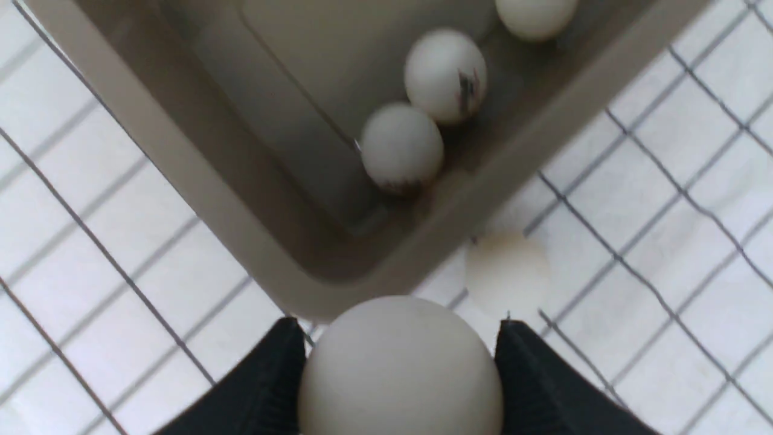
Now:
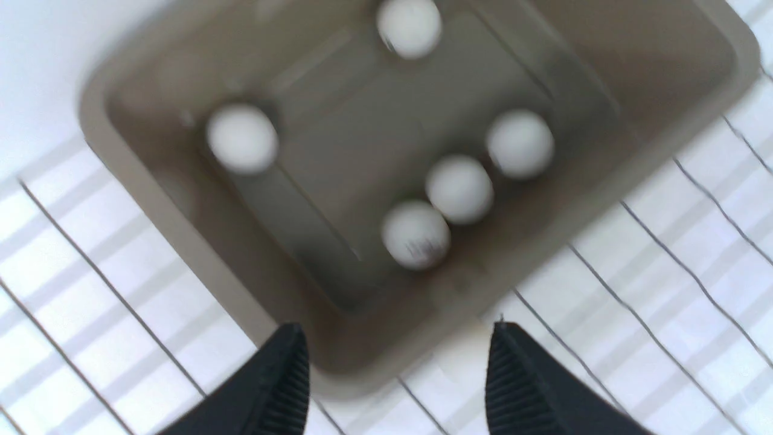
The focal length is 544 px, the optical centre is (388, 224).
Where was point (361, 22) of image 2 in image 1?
out of view
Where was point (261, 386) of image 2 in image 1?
on the gripper
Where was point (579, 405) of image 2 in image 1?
on the gripper
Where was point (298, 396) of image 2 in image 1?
on the gripper
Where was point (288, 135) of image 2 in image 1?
out of view
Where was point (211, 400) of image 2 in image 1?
on the gripper
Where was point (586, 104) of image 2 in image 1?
out of view
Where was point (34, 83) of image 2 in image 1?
out of view
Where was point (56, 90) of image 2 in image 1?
out of view
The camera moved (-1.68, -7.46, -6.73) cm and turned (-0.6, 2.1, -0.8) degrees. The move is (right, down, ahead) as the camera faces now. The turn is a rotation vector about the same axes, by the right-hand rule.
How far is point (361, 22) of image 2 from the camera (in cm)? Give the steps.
Same point in image 1: out of view, so can't triangulate
Depth ≈ 34.8 cm
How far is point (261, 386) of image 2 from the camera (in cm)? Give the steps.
Same point in image 1: it moves with the camera, so can't triangulate
Depth ≈ 8.7 cm
